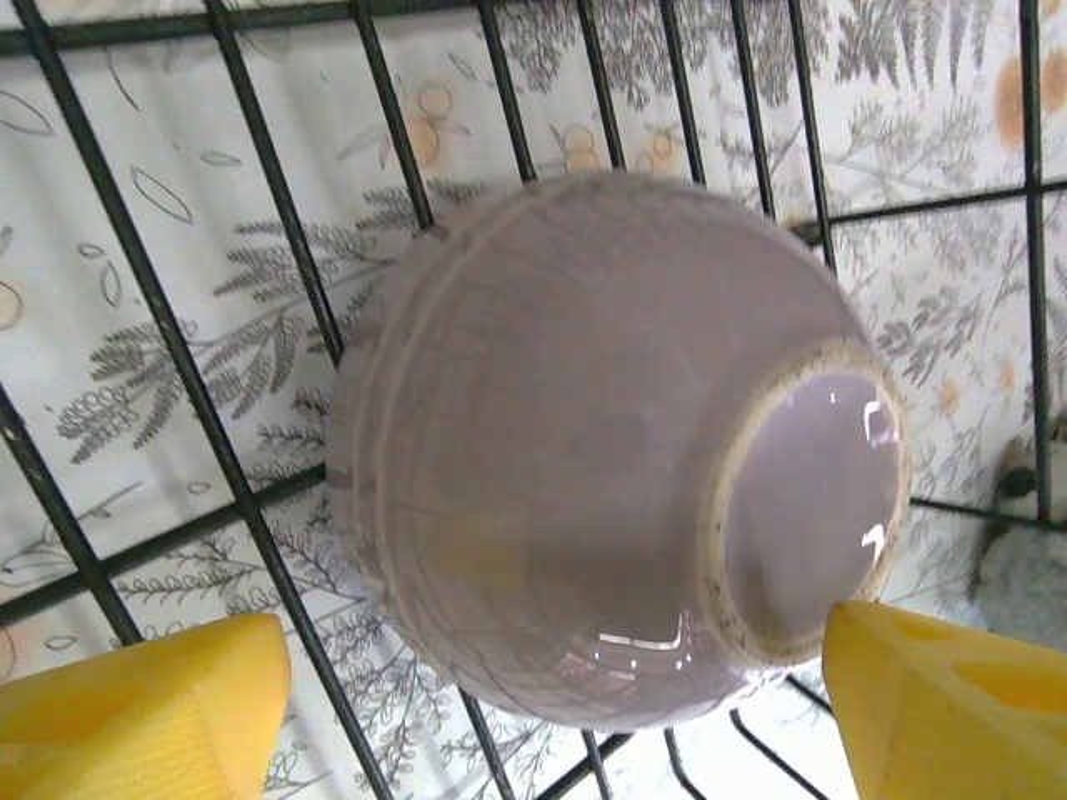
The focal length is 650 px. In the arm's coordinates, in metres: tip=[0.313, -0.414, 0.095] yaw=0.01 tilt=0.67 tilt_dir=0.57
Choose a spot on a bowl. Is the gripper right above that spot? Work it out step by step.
Bowl: pixel (621, 462)
Where the gripper would land: (551, 638)
Offset right in the picture ≈ 0.005 m
Offset up in the picture ≈ 0.027 m
Picture right, in the arm's axes = (cos(yaw), sin(yaw)) = (cos(0.01), sin(0.01)) = (1.000, 0.010)
Picture up, in the arm's axes = (-sin(yaw), cos(yaw)) = (-0.010, 1.000)
Move = offset right * picture right + offset up * picture up = 0.005 * (1.000, 0.010) + 0.027 * (-0.010, 1.000) = (0.005, 0.027) m
Goal = tip + move = (0.313, -0.414) + (0.005, 0.027) = (0.318, -0.387) m
Length of the move = sqrt(0.005^2 + 0.027^2) = 0.027 m
Lined up (within 0.02 m)? 0.027 >= 0.02, so no
